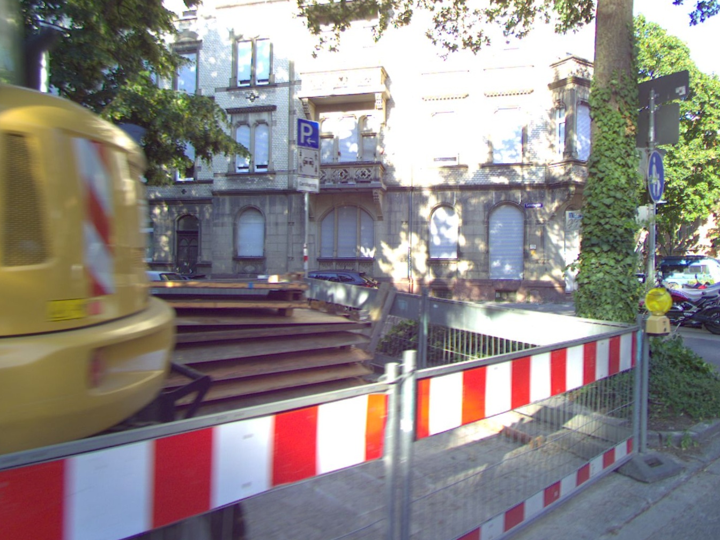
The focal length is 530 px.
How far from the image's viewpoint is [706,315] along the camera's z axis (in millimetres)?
12540

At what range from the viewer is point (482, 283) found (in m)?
21.0

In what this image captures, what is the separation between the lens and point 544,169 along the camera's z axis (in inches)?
802

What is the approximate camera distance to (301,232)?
22763 millimetres

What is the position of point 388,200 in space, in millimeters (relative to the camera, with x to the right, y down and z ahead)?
(1199, -2745, 21790)

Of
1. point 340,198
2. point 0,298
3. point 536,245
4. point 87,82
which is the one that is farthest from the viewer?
point 340,198

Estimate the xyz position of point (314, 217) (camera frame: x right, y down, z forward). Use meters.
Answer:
(-1.92, -2.15, 22.55)

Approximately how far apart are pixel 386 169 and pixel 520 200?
5457 millimetres

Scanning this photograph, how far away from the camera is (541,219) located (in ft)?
67.1

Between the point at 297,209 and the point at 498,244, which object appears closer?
the point at 498,244

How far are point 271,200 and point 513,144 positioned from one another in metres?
10.3

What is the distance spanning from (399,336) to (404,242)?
14.3 meters

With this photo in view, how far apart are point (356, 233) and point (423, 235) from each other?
9.42ft

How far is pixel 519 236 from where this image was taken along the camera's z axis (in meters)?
20.9

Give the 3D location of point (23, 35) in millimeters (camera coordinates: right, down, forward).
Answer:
(-1182, -792, 1842)

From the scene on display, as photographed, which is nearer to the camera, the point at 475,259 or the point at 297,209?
the point at 475,259

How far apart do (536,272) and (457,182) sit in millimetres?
4553

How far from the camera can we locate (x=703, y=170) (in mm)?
28653

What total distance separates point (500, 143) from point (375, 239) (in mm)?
6197

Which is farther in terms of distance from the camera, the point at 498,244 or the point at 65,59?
the point at 498,244

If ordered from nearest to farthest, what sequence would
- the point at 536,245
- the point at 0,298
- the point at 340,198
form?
the point at 0,298 → the point at 536,245 → the point at 340,198

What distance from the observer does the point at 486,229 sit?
20958 millimetres

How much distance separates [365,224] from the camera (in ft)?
73.1
